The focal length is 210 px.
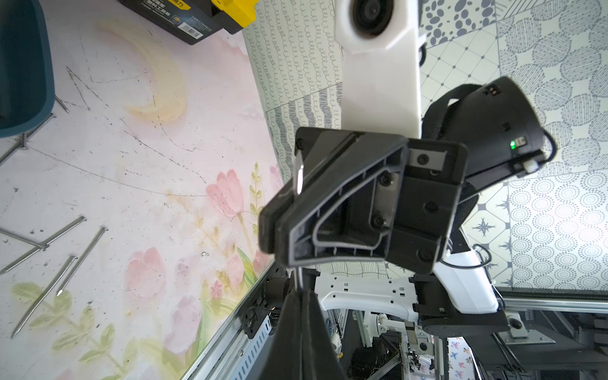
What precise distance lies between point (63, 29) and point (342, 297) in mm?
565

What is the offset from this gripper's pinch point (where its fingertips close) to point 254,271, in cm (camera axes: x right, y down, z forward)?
(-11.1, 14.7, 42.3)

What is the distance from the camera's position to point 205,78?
469 mm

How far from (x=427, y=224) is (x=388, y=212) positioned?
0.086 feet

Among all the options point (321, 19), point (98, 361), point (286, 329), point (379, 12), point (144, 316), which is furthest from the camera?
point (321, 19)

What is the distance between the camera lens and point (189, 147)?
1.332 feet

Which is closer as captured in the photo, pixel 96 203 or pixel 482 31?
pixel 96 203

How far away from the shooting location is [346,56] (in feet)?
0.396

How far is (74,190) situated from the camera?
254 mm

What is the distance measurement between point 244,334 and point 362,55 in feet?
1.723

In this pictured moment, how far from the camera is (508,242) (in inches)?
23.36

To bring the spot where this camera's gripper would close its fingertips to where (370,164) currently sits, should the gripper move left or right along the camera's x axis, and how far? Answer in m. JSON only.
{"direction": "right", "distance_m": 0.030}

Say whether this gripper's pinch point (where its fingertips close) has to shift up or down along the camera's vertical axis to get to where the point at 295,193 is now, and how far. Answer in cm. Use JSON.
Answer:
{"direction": "up", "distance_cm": 4.8}

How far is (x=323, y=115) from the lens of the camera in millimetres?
677

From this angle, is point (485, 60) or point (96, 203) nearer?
point (96, 203)

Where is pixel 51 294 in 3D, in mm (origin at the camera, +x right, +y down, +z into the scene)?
(-264, 110, 227)

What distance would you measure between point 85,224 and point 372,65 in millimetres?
349

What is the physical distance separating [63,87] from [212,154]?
0.746ft

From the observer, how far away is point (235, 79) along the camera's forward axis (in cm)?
55.9

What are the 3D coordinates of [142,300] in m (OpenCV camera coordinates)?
(-0.221, 0.152, 0.300)

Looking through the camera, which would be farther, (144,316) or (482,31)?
(482,31)

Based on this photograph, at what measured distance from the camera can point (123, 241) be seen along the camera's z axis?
0.952 feet

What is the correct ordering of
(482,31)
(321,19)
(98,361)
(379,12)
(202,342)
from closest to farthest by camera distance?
(379,12) → (98,361) → (202,342) → (482,31) → (321,19)

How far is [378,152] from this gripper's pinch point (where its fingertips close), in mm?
73

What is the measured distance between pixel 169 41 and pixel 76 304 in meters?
0.411

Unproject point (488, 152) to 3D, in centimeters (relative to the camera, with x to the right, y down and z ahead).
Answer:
(13.9, -2.2, 15.7)

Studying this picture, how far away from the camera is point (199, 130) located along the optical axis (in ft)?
1.420
